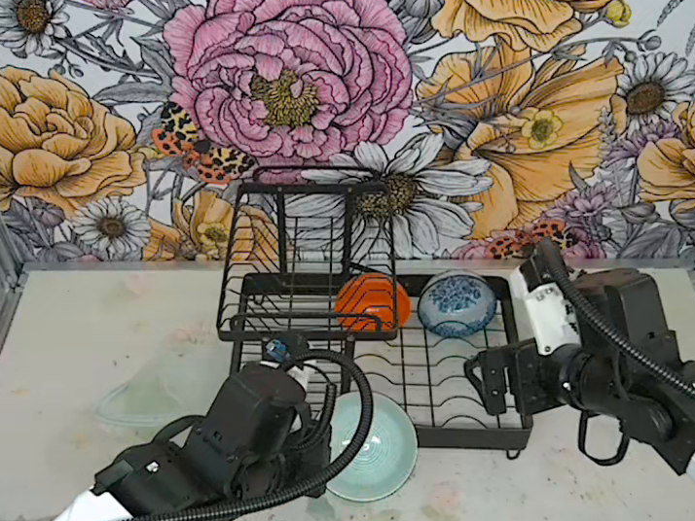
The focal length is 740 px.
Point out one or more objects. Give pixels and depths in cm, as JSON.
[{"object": "blue floral ceramic bowl", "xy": [458, 304], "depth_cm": 115.4}]
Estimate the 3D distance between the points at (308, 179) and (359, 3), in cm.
28.5
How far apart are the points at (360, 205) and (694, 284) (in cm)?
57.8
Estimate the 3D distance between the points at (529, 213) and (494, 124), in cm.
18.4
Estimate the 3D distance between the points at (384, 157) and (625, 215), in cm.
41.9
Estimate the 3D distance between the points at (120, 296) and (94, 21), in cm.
42.9
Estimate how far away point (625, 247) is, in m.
1.265
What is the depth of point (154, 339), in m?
1.158
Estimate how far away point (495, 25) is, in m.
0.969
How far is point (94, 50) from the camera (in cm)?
98.7
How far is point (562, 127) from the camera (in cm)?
108.5
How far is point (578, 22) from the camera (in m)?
0.962
